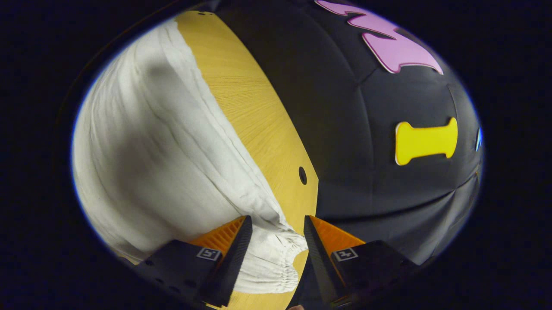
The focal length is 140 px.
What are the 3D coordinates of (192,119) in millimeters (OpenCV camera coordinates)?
(-83, -44, 113)

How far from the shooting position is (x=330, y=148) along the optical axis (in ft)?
1.453

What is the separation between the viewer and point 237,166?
14.8cm

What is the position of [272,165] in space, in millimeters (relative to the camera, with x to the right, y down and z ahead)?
(-7, 15, 249)

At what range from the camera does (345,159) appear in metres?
0.437

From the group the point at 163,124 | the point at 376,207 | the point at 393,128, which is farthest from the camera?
the point at 376,207

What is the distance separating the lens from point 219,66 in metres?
0.184

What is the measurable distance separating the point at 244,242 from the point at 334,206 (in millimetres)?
577

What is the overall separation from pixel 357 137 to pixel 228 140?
0.373 metres

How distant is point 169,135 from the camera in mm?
93

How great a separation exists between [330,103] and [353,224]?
1.860 ft

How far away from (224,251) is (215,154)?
9.9 cm

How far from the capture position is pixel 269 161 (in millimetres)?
242

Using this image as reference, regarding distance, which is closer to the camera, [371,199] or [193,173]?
[193,173]

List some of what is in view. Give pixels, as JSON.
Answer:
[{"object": "gathered waist", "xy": [271, 258]}]

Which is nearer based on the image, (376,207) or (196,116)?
(196,116)

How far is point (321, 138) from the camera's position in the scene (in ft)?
1.430

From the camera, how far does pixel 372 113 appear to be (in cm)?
30.2
